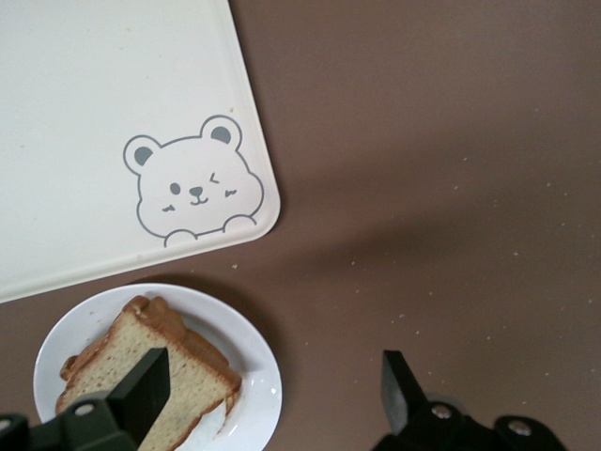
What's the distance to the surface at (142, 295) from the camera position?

317 millimetres

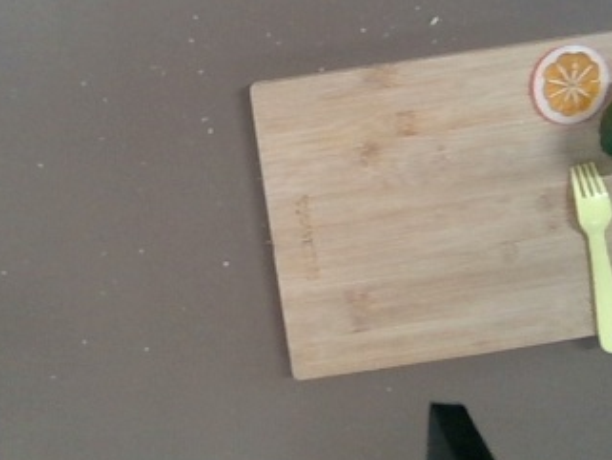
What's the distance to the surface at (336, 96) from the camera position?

534 millimetres

